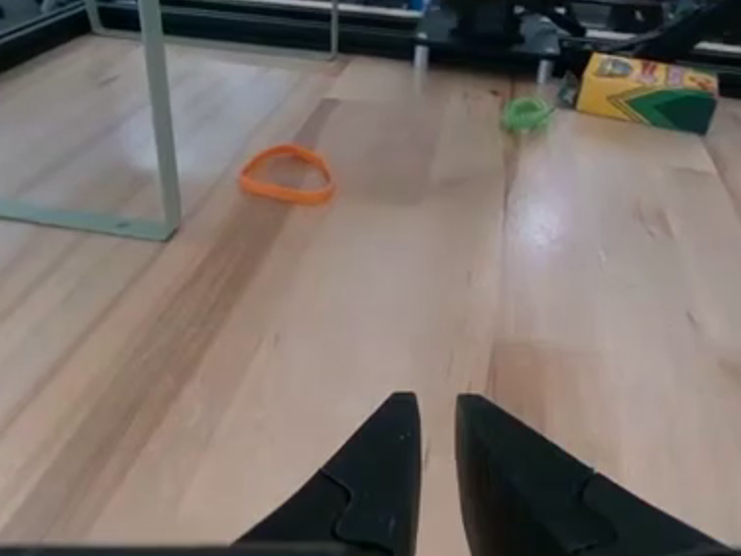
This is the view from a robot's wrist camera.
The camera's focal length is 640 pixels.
how long is the box @ column 659, row 95 actually, not in the image
Give it in mm. Return JSON. Answer: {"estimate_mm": 96}
At what distance from the camera does the box @ column 659, row 95 appear in mm? Return JSON. Answer: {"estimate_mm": 463}
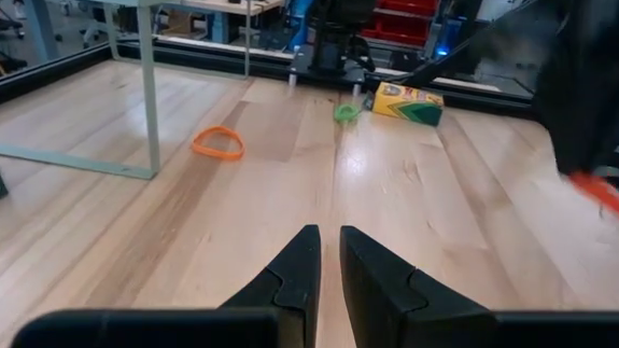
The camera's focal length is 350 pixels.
how long is the yellow-and-green crayon box @ column 403, row 102 actually, not in the image
Give it in mm. Return JSON. Answer: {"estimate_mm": 96}
At what distance from the camera does the yellow-and-green crayon box @ column 403, row 102 appear in mm? Return JSON. Answer: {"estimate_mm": 500}
